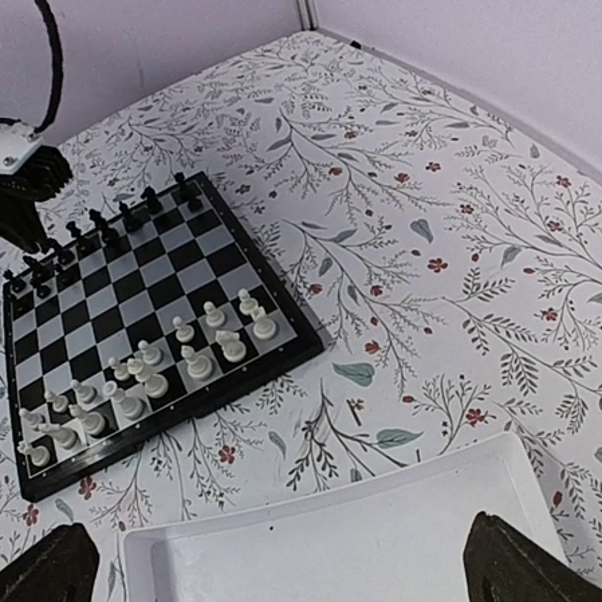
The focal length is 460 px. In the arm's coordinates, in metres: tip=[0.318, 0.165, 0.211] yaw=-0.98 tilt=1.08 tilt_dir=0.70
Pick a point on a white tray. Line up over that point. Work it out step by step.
White tray: at (357, 563)
Spot straight below the gripper: (342, 584)
Gap right in the picture ≈ 0.011 m
Gap up in the picture ≈ 0.012 m
Picture right, in the arm's axes = (cos(yaw), sin(yaw)) = (cos(-0.98), sin(-0.98)) = (0.557, -0.830)
Picture up, in the arm's axes = (-sin(yaw), cos(yaw)) = (0.830, 0.557)
Move = gap right × picture right + gap up × picture up = 0.011 × (0.557, -0.830) + 0.012 × (0.830, 0.557) = (0.016, -0.002) m
Goal = tip + move = (0.318, 0.165) + (0.016, -0.002) = (0.334, 0.163) m
Length of the move = √(0.016² + (-0.002)²) = 0.016 m
Lined up before moving (within 0.02 m)? 0.016 < 0.02, so yes
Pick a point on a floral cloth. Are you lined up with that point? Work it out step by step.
Floral cloth: at (488, 294)
Spot straight below the gripper: (342, 584)
Gap right in the picture ≈ 0.144 m
Gap up in the picture ≈ 0.207 m
Picture right, in the arm's axes = (cos(yaw), sin(yaw)) = (cos(-0.98), sin(-0.98)) = (0.557, -0.830)
Picture up, in the arm's axes = (-sin(yaw), cos(yaw)) = (0.830, 0.557)
Move = gap right × picture right + gap up × picture up = 0.144 × (0.557, -0.830) + 0.207 × (0.830, 0.557) = (0.252, -0.004) m
Goal = tip + move = (0.318, 0.165) + (0.252, -0.004) = (0.570, 0.161) m
Length of the move = √(0.252² + (-0.004)²) = 0.252 m
Lined up (within 0.02 m)? 0.252 ≥ 0.02, so no
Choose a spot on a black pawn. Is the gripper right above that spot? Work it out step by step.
Black pawn: at (154, 207)
Spot straight below the gripper: (342, 584)
Gap right in the picture ≈ -0.165 m
Gap up in the picture ≈ 0.375 m
Picture right, in the arm's axes = (cos(yaw), sin(yaw)) = (cos(-0.98), sin(-0.98)) = (0.557, -0.830)
Picture up, in the arm's axes = (-sin(yaw), cos(yaw)) = (0.830, 0.557)
Move = gap right × picture right + gap up × picture up = -0.165 × (0.557, -0.830) + 0.375 × (0.830, 0.557) = (0.219, 0.346) m
Goal = tip + move = (0.318, 0.165) + (0.219, 0.346) = (0.537, 0.511) m
Length of the move = √(0.219² + 0.346²) = 0.409 m
Lined up (within 0.02 m)? 0.409 ≥ 0.02, so no
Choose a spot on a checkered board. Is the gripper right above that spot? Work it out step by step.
Checkered board: at (118, 295)
Spot straight below the gripper: (342, 584)
Gap right in the picture ≈ -0.189 m
Gap up in the picture ≈ 0.258 m
Picture right, in the arm's axes = (cos(yaw), sin(yaw)) = (cos(-0.98), sin(-0.98)) = (0.557, -0.830)
Picture up, in the arm's axes = (-sin(yaw), cos(yaw)) = (0.830, 0.557)
Move = gap right × picture right + gap up × picture up = -0.189 × (0.557, -0.830) + 0.258 × (0.830, 0.557) = (0.109, 0.301) m
Goal = tip + move = (0.318, 0.165) + (0.109, 0.301) = (0.427, 0.466) m
Length of the move = √(0.109² + 0.301²) = 0.320 m
Lined up (within 0.02 m)? 0.320 ≥ 0.02, so no
